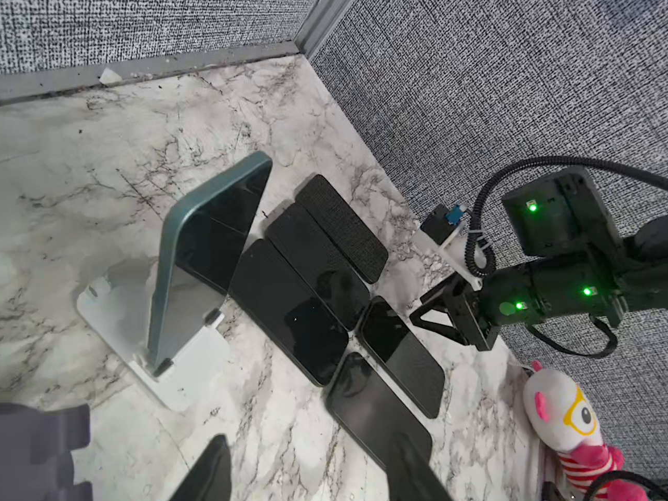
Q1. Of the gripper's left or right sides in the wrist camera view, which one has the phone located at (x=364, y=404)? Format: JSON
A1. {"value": "right"}

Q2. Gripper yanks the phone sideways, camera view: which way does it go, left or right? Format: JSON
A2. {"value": "left"}

